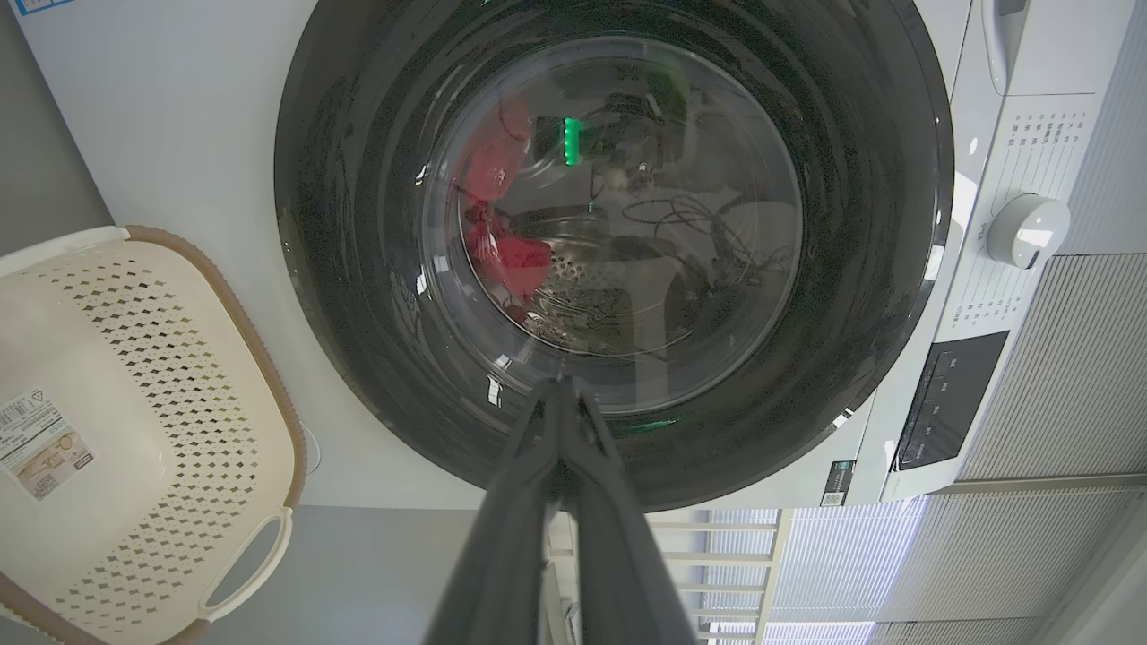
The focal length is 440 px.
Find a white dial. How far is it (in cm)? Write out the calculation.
Pixel: (1033, 220)
Endpoints: (1016, 266), (1040, 196)
Span in pixels = √((1040 - 1016)² + (266 - 196)²) = 74 px
True span ≈ 5.1 cm
Depth = focal length · true span / span in pixels = 440 · 5.1 / 74 = 30.3 cm
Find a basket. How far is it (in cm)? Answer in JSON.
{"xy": [153, 449], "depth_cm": 39.0}
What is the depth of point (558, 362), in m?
0.421
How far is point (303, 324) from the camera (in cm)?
38.1
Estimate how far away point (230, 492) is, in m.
0.396
